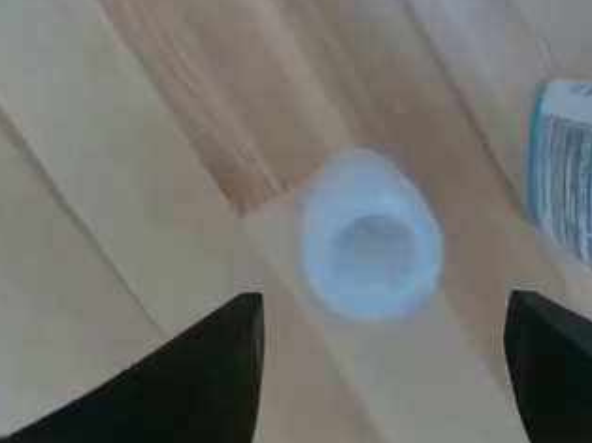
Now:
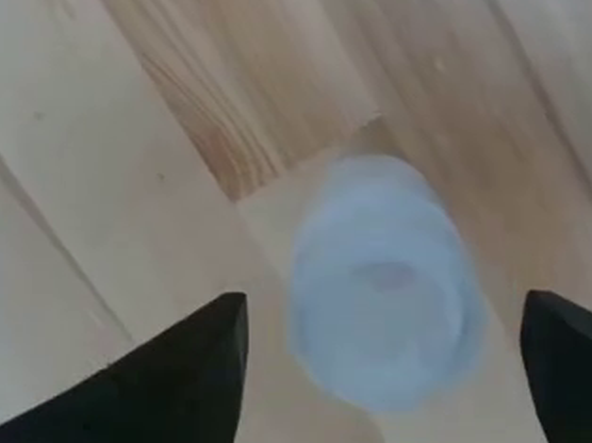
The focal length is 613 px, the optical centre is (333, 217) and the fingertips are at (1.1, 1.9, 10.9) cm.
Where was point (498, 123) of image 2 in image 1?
[447, 152]
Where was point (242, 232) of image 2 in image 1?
[249, 243]
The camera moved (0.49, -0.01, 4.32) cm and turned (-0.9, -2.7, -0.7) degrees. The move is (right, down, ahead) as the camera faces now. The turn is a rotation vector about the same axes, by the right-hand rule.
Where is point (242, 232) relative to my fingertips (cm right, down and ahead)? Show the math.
In image 1: (249, 243)
Lens distortion: small
Without the rotation = (249, 243) rotated by (0.9, 2.7, 0.7) degrees = (278, 232)
Disparity in x = 278 - 242 = 36 px
Pixels from centre = 278 - 333 = -55 px
Depth = (focal length * move right - pixels from centre * move ahead) / disparity = (613 * 0.49 - (-55) * 4.32) / 36 = (300.37 - (-237.6)) / 36 = 537.97 / 36 = 14.9 cm
Right of the camera = (x - centre x) * depth / focal length = (242 - 333) * 14.9 / 613 = -2.2 cm
Down from the camera = (y - centre y) * depth / focal length = (232 - 217) * 14.9 / 613 = 0.4 cm
Offset = (right, down, depth) - fingertips = (-2.2, 0.4, 14.9) - (1.1, 1.9, 10.9) = (-3.3, -1.5, 4.0) cm
If I closed now, would that point be between the fingertips? no
